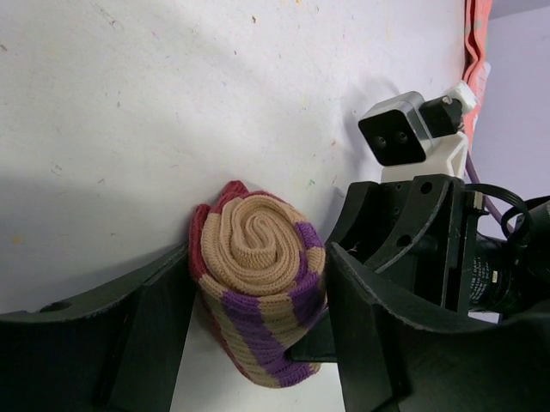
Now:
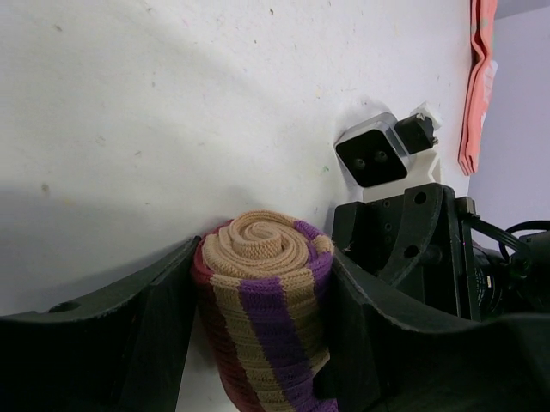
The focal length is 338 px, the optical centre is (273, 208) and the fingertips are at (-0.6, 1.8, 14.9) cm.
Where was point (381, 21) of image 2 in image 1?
[373, 26]
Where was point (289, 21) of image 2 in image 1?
[272, 28]
